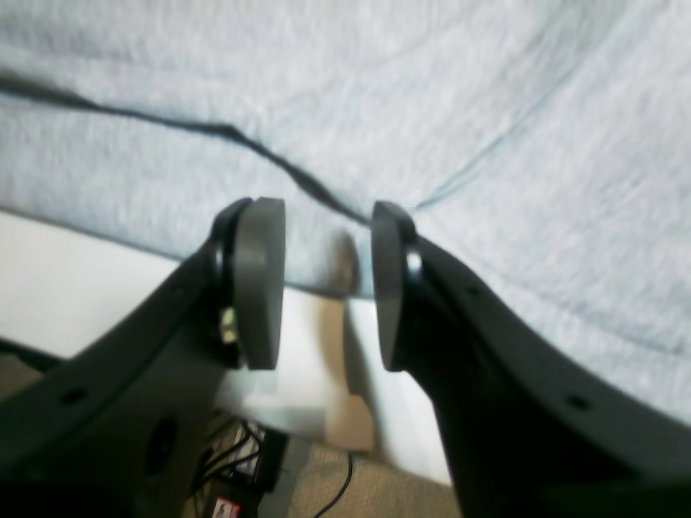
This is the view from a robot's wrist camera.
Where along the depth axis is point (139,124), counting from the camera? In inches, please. 6.2 in.
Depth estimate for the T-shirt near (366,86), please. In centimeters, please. 14.9 cm.
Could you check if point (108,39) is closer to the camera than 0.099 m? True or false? False.
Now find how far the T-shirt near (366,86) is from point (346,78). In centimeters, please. 0.9 cm.
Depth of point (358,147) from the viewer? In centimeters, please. 14.4 cm.
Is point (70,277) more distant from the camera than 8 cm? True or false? True.
